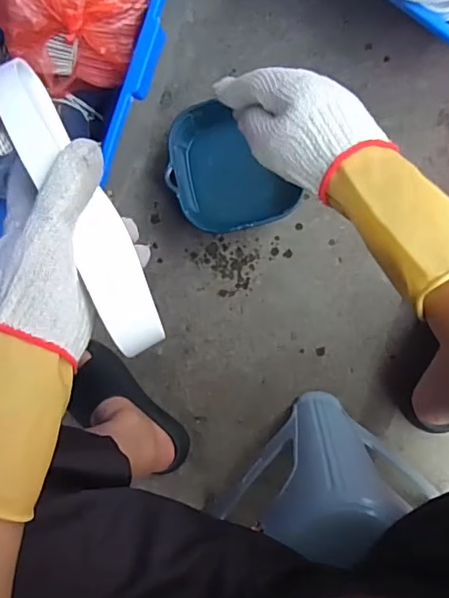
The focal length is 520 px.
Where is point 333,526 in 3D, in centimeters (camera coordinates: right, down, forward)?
(11.0, 23.1, 51.6)

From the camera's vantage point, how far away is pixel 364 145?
38.1 centimetres

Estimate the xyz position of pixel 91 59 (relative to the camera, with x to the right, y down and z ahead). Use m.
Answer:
(-0.160, -0.283, 0.629)

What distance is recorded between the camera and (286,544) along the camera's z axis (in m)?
0.515

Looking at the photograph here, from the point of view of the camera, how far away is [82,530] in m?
0.390

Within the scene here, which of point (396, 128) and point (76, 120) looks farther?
point (396, 128)

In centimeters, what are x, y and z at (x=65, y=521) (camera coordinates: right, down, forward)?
(-12.0, 16.9, 38.1)

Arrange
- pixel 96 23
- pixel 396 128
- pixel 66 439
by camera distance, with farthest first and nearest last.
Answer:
pixel 396 128 → pixel 96 23 → pixel 66 439

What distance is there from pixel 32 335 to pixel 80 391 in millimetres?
462

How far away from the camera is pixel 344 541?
0.507 m

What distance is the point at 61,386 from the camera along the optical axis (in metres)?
0.332

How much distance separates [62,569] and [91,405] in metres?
0.406

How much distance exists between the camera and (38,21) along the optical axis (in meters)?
0.593

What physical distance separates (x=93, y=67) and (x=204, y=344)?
0.424 metres

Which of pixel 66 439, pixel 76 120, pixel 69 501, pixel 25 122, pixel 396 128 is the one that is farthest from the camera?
pixel 396 128

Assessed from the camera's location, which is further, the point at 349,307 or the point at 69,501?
the point at 349,307

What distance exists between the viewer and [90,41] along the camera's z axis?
615 mm

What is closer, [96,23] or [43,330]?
[43,330]

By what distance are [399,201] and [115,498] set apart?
358 mm

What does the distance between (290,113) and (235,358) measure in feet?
1.621

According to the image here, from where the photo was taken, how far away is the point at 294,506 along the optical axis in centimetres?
54.7

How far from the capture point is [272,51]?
0.819 metres

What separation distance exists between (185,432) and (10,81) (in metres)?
0.604
